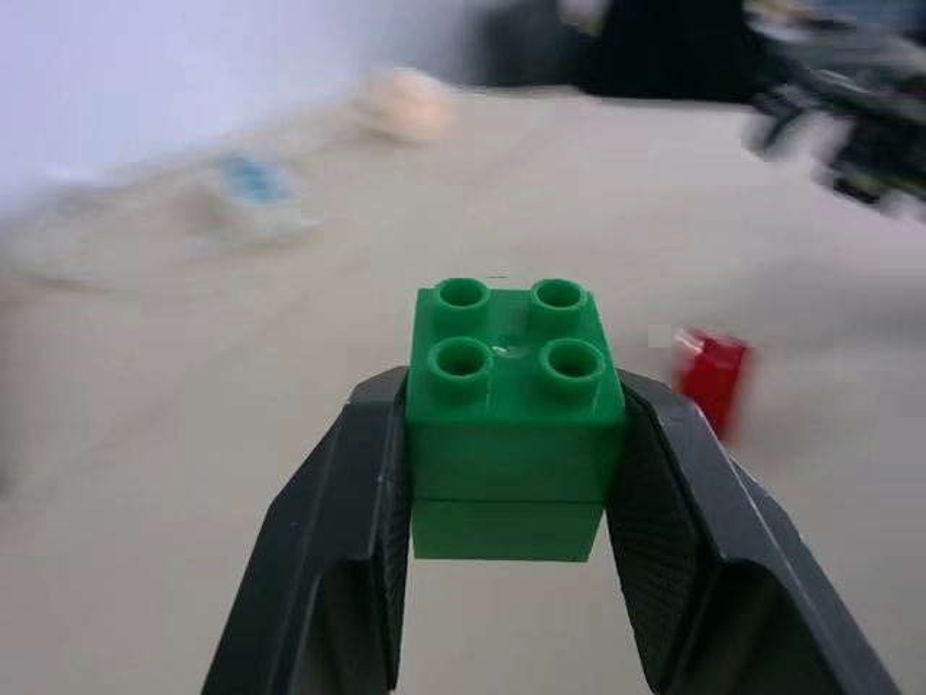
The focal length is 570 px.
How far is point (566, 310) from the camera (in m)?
0.089
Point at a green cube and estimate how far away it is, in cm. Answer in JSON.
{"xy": [507, 420], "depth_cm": 7.8}
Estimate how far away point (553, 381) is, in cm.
7.9
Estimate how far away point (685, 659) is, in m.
0.066
